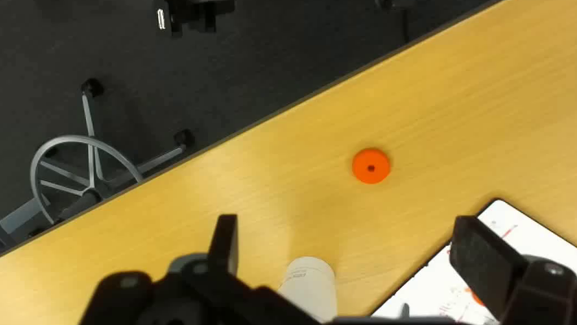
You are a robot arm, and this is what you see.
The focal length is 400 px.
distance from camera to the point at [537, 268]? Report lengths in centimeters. approximately 11.9cm
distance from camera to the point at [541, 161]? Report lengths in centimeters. approximately 39.1cm
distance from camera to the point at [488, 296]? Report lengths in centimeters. approximately 13.6cm
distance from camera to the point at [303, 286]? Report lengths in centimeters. approximately 42.1cm
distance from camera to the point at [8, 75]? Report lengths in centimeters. approximately 165.8cm
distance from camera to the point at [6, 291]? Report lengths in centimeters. approximately 61.6cm
